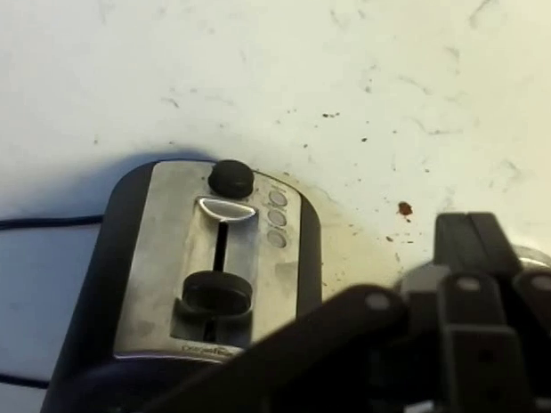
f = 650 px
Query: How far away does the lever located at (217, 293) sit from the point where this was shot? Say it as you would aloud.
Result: Thirty-five centimetres
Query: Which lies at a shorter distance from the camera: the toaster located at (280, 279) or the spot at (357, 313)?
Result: The spot at (357, 313)
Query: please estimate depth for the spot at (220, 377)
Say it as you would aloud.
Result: Ten centimetres
